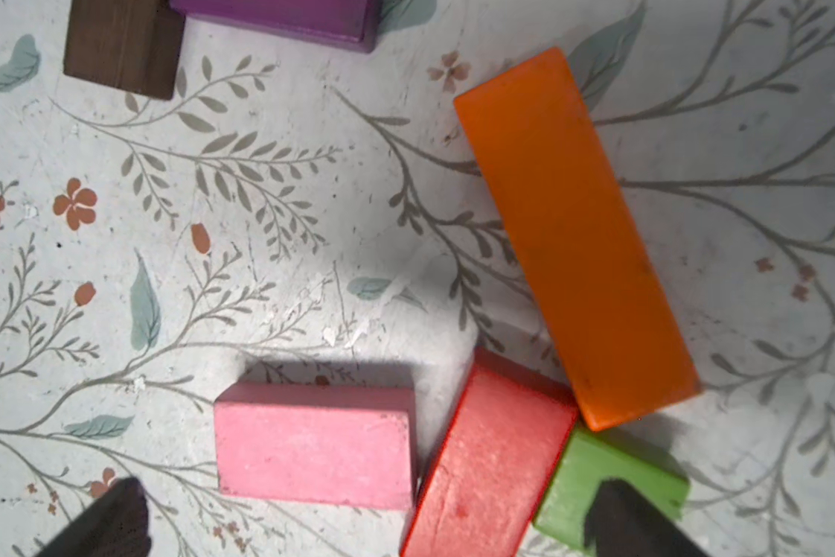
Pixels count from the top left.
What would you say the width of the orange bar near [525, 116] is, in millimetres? 29 mm
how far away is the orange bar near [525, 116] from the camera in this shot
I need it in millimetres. 128 mm
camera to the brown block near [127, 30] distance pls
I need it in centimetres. 15 cm
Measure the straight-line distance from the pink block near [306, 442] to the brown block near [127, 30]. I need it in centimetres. 12 cm
